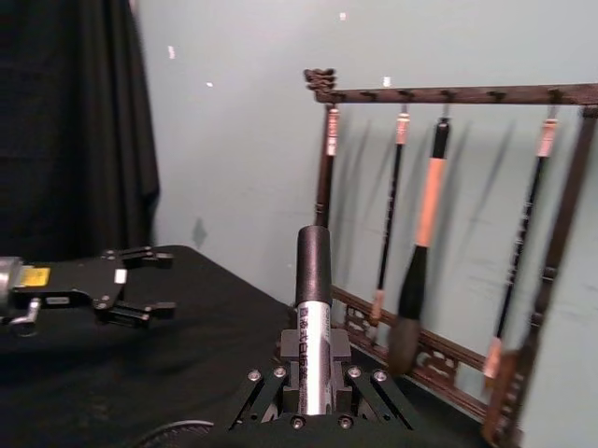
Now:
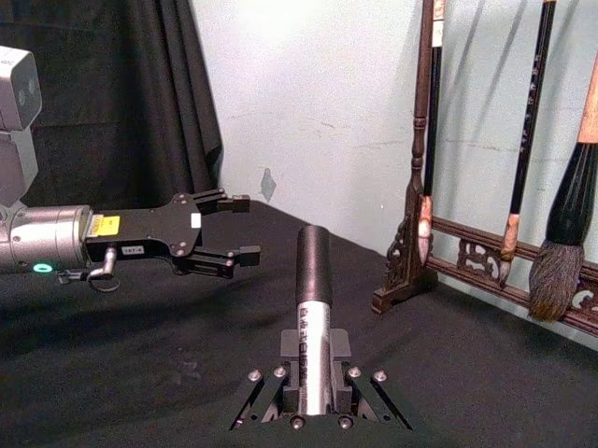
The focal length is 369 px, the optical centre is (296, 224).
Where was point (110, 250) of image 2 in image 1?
[35, 300]
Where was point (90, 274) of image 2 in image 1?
[12, 321]
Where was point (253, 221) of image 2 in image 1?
[181, 268]
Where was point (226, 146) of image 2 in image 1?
[164, 190]
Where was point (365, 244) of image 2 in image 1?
[278, 297]
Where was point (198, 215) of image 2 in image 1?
[123, 270]
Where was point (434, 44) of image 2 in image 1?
[328, 152]
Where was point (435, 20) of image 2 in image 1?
[330, 136]
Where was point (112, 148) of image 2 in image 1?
[46, 183]
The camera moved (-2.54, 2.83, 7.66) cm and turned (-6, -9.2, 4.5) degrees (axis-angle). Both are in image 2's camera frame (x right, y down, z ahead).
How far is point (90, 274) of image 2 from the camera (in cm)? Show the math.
Match in image 1: (12, 321)
Lens distortion: small
Corrected for the turn = (12, 321) rotated by (6, 9.2, -4.5) degrees = (107, 290)
Shift in x = 107 - 90 = 17 px
Pixels from centre = 107 - 296 = -189 px
Depth = (focal length * move right - pixels from centre * move ahead) / shift = (369 * (-2.54) - (-189) * 7.66) / 17 = (-937.26 - (-1447.74)) / 17 = 510.48 / 17 = 30.0 cm
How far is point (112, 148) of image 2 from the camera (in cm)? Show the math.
Match in image 1: (46, 183)
Lens distortion: small
Corrected for the turn = (46, 183) rotated by (6, 9.2, -4.5) degrees = (118, 165)
Shift in y = 165 - 148 = 17 px
Pixels from centre = 165 - 224 = -59 px
Depth = (focal length * move down - pixels from centre * move ahead) / shift = (369 * 2.83 - (-59) * 7.66) / 17 = (1044.27 - (-451.94)) / 17 = 1496.21 / 17 = 88.0 cm
